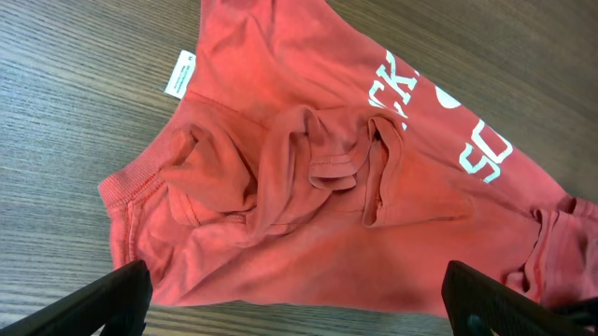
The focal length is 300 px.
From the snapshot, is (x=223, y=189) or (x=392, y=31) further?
(x=392, y=31)

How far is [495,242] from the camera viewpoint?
276 mm

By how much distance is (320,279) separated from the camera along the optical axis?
0.222 m

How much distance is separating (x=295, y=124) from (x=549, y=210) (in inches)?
11.42

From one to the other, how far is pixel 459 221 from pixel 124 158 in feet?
0.876

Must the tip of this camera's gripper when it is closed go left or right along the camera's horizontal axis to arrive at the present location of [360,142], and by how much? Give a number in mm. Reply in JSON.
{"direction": "right", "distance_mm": 48}

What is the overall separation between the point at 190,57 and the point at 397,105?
0.550 feet

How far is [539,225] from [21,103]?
0.427 m

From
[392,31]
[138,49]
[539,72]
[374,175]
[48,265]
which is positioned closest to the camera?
[48,265]

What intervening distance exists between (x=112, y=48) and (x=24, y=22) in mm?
46

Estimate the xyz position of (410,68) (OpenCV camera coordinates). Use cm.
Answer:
(9.7, -8.7, 26.3)

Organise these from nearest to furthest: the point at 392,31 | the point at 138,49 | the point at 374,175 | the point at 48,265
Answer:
the point at 48,265
the point at 138,49
the point at 374,175
the point at 392,31

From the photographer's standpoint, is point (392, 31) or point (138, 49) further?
point (392, 31)

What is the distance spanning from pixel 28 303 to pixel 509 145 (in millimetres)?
403

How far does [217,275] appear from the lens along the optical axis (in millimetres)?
196

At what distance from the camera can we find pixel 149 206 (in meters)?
0.189

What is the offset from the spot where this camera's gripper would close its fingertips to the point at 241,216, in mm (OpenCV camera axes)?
(-37, -2, 105)

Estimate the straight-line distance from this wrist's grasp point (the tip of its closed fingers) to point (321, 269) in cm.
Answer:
13.3

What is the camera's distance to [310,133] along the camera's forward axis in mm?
219

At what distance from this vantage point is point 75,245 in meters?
0.182

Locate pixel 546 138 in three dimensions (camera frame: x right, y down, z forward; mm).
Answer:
(277, -34, 337)

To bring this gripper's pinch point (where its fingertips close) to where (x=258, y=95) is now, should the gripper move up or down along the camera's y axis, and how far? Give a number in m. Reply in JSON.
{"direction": "up", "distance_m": 0.086}

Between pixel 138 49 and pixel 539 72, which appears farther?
pixel 539 72

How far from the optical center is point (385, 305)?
0.247 meters

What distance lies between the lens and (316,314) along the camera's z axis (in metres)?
0.233

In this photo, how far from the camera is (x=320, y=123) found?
21.9cm

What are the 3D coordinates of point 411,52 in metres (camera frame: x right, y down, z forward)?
(0.103, -0.107, 0.277)
